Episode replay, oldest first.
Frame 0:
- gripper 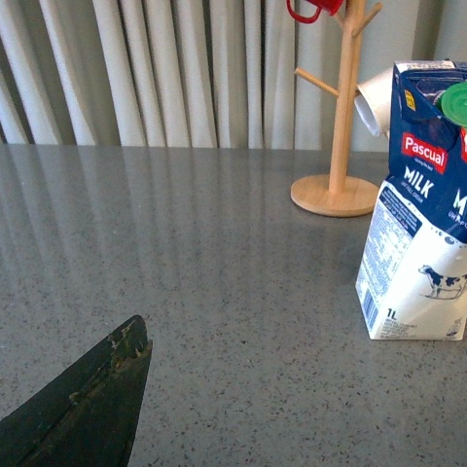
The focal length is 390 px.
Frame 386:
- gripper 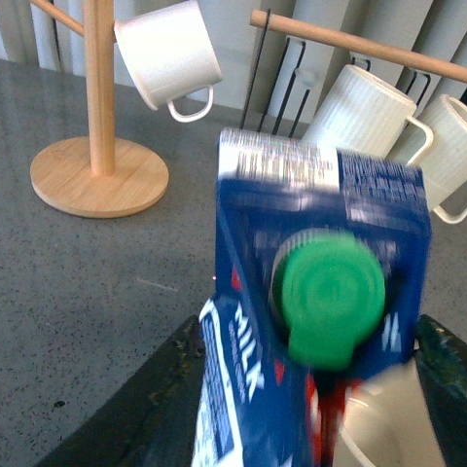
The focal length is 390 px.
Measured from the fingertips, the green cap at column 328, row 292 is 1.5 centimeters away.
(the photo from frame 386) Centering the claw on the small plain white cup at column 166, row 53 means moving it 8.6 centimeters left and 4.4 centimeters up.
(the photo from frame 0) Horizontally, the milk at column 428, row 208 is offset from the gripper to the right.
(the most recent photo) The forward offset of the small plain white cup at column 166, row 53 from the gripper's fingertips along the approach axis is 25.3 centimeters.
